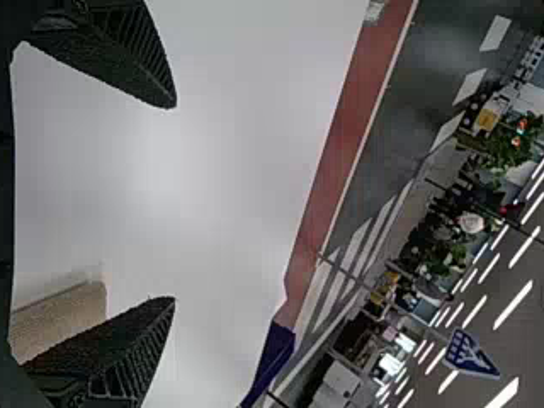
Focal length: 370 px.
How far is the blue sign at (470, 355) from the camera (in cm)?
314.5
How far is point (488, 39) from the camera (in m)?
5.945
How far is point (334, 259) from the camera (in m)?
4.799
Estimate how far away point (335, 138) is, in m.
3.004
